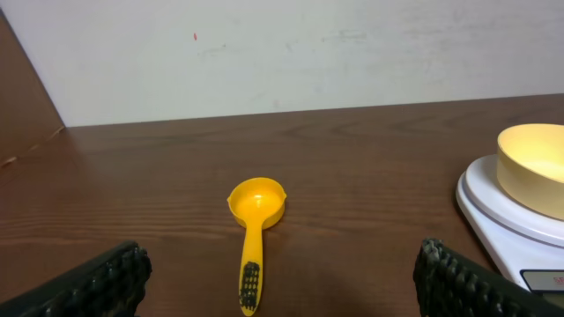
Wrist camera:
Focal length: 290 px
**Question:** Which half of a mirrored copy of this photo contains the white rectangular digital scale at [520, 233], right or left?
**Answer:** left

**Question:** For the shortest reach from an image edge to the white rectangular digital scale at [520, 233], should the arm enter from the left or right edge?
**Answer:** right

